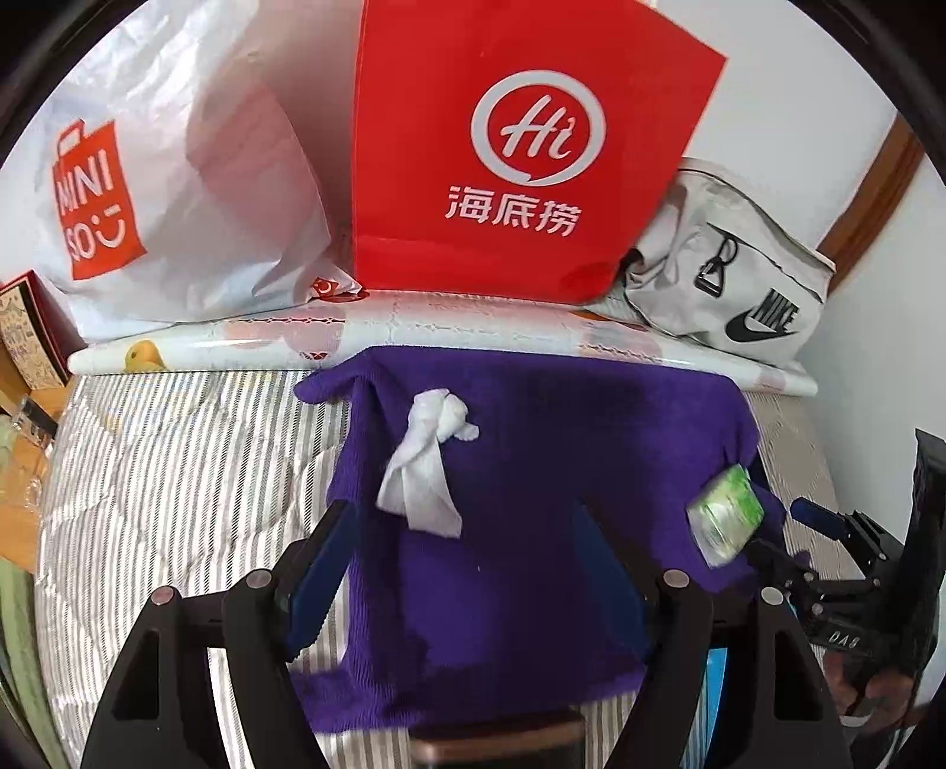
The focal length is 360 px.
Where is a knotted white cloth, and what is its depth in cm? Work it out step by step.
Position in the image: (423, 474)
Edge pixels: (415, 530), (448, 390)
Span in the image = √((448 − 415)² + (530 − 390)²) = 144 px
Physical span ≈ 8.5 cm
Distance from the camera = focal length × physical span ÷ span in the image = 360 × 8.5 ÷ 144 = 21.2 cm
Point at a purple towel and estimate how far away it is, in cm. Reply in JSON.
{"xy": [533, 474], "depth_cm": 23.0}
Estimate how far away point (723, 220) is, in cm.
23.6
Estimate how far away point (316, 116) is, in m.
0.170
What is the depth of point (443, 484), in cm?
20.5
